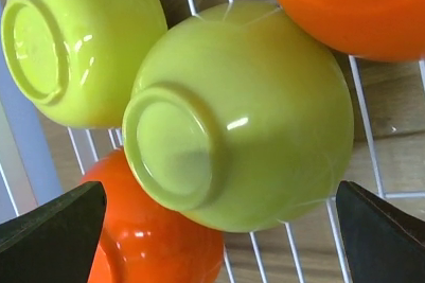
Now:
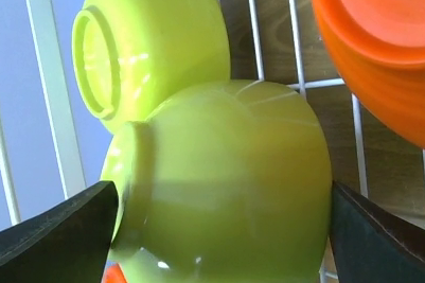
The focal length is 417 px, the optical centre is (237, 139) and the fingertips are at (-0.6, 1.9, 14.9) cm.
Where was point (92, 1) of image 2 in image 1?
out of view
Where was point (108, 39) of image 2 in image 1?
[50, 22]
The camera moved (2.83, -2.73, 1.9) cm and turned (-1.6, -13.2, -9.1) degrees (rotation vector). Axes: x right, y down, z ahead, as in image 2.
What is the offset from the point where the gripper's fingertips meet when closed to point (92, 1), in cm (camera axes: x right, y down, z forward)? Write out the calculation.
Same point in image 1: out of view, so can't triangulate
Depth ≈ 21.5 cm
Right of the camera = (x - centre x) · depth / focal length = (92 - 237) · 21.5 / 417 = -7.5 cm
Down from the camera = (y - centre y) · depth / focal length = (1 - 139) · 21.5 / 417 = -7.1 cm
From the fingertips = (right, down, depth) - fingertips = (-7.5, -7.1, 21.5) - (-0.6, 1.9, 14.9) = (-6.9, -9.0, 6.6) cm
Between the fingers? no
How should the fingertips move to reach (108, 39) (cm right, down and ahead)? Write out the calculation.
Same point in image 1: (50, 22)
Lens distortion: small
Corrected for the turn = (50, 22) rotated by (1.6, 13.2, 9.1) degrees = (175, -2)
Shift in x = 175 - 108 = 67 px
Pixels from centre = 175 - 237 = -62 px
Depth = (focal length · move right - pixels from centre · move ahead) / shift = (417 · 2.83 - (-62) · 1.9) / 67 = (1180.11 - (-117.8)) / 67 = 1297.91 / 67 = 19.4 cm
Right of the camera = (x - centre x) · depth / focal length = (108 - 237) · 19.4 / 417 = -6.0 cm
Down from the camera = (y - centre y) · depth / focal length = (39 - 139) · 19.4 / 417 = -4.7 cm
From the fingertips = (right, down, depth) - fingertips = (-6.0, -4.7, 19.4) - (-0.6, 1.9, 14.9) = (-5.4, -6.6, 4.5) cm
Between the fingers? no
